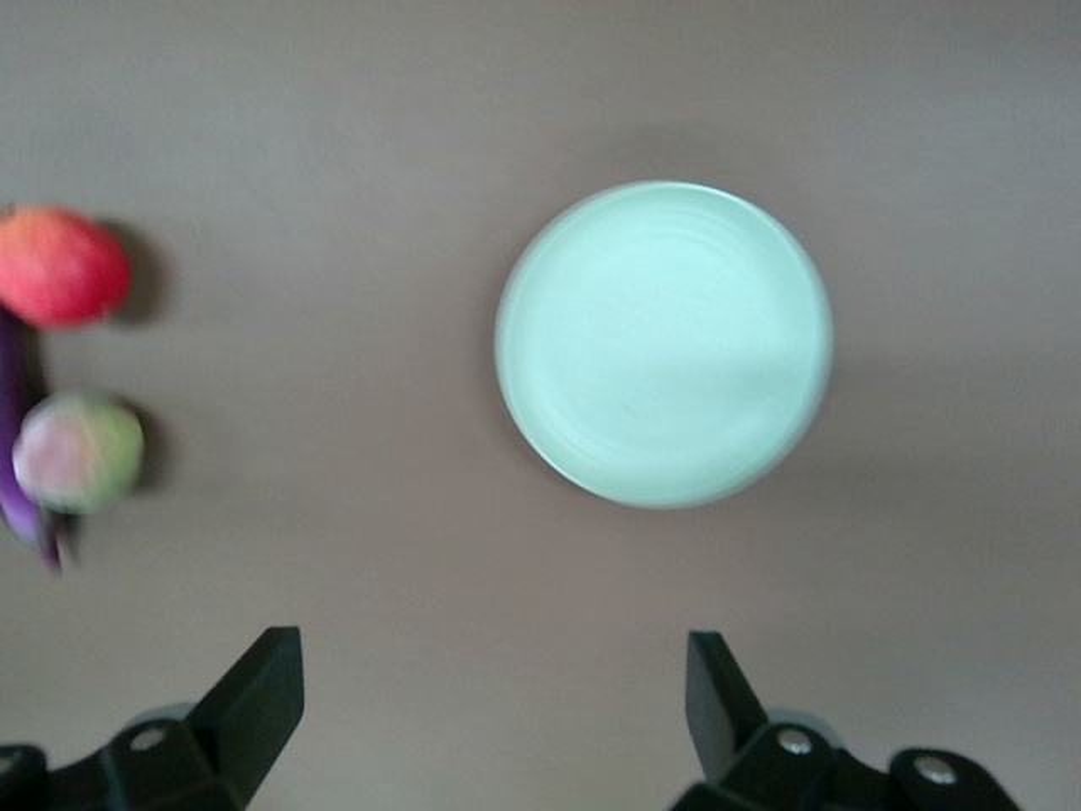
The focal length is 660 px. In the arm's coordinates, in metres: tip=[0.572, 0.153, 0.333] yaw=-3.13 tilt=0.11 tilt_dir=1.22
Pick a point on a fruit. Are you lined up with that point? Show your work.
Fruit: at (65, 274)
Where the gripper would land: (541, 396)
Gap right in the image ≈ -0.304 m
Gap up in the image ≈ 0.094 m
Image right, in the arm's axes = (cos(yaw), sin(yaw)) = (cos(-3.13), sin(-3.13)) = (-1.000, -0.012)
Image up, in the arm's axes = (-sin(yaw), cos(yaw)) = (0.012, -1.000)
Move = gap right × image right + gap up × image up = -0.304 × (-1.000, -0.012) + 0.094 × (0.012, -1.000) = (0.305, -0.090) m
Target = tip + move = (0.572, 0.153) + (0.305, -0.090) = (0.877, 0.063) m
Length of the move = √(0.305² + (-0.090)²) = 0.318 m
Lined up (within 0.02 m)? 0.318 ≥ 0.02, so no
